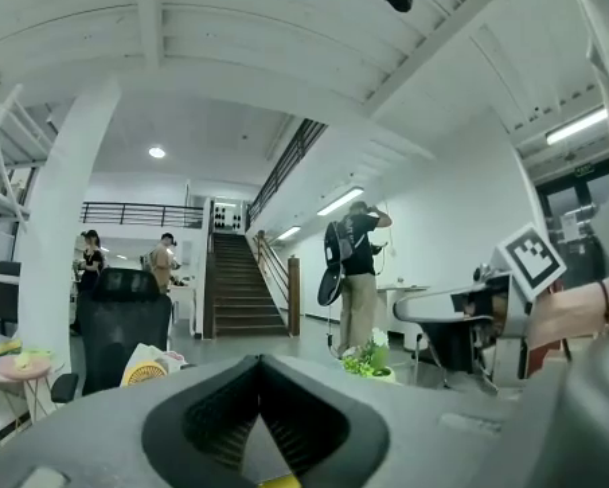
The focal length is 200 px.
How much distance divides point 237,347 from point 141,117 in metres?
6.232

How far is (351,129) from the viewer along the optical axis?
6.673ft

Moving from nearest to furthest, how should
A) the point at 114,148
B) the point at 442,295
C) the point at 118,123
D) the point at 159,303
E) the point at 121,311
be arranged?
the point at 442,295
the point at 121,311
the point at 159,303
the point at 118,123
the point at 114,148

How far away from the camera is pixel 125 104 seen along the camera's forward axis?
131.50 inches

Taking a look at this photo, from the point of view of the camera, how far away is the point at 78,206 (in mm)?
783

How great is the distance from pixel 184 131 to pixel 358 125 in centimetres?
550.4

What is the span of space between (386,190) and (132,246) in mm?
6995

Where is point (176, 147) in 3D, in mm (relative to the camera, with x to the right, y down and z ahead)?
(-4020, -3291, 5485)

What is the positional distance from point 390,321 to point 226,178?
21.210ft

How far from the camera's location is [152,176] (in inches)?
232.55

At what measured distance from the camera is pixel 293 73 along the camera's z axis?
1579mm

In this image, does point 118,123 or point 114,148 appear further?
point 114,148

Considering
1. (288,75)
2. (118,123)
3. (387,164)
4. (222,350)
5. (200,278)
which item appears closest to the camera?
(288,75)

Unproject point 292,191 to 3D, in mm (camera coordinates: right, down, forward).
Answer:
(-213, -999, 3829)

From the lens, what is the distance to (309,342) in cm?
277.6

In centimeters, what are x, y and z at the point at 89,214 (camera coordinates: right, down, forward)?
(-685.0, -111.9, 431.6)

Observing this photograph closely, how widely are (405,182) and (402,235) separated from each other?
80.1cm

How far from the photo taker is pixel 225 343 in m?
2.342

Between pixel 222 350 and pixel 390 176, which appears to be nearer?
pixel 222 350

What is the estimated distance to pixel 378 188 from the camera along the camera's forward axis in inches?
135.94

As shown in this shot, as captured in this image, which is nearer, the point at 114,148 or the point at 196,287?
the point at 196,287

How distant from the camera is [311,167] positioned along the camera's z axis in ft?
10.267

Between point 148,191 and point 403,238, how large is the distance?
298.29 inches
